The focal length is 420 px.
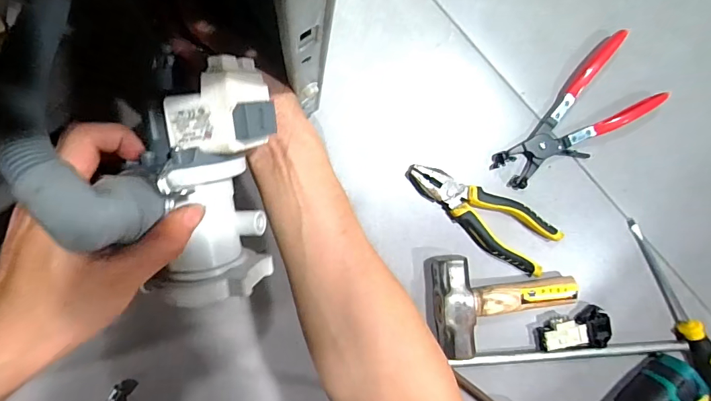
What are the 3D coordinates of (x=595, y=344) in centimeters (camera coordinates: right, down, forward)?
(27.8, 16.6, 48.1)

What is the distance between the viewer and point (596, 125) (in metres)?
0.49

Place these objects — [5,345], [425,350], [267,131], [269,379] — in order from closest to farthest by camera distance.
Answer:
[5,345] → [267,131] → [425,350] → [269,379]

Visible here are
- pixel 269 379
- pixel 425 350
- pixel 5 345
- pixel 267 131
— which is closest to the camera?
pixel 5 345

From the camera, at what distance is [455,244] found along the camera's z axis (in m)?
0.48

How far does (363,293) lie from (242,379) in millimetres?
253

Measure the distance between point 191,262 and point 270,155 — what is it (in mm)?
98

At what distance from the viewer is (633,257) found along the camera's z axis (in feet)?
1.65

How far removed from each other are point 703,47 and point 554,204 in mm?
249

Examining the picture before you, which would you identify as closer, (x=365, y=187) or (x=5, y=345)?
(x=5, y=345)

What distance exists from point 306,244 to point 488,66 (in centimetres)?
31.7

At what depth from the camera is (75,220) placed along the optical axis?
0.637ft

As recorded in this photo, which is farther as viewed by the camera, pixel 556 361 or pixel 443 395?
pixel 556 361

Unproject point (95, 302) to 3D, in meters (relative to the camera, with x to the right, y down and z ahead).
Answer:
(-0.132, 0.052, 0.212)

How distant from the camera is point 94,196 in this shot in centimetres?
20.0

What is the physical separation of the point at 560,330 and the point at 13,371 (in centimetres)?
49.0

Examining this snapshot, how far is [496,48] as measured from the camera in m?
0.48

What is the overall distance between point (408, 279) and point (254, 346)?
18.9cm

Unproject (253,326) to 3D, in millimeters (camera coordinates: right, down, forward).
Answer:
(-113, 139, 461)

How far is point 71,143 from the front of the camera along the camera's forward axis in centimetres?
21.5

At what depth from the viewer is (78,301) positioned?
0.678ft

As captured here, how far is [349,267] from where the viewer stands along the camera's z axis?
296 mm

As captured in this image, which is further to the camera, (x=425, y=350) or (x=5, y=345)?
(x=425, y=350)
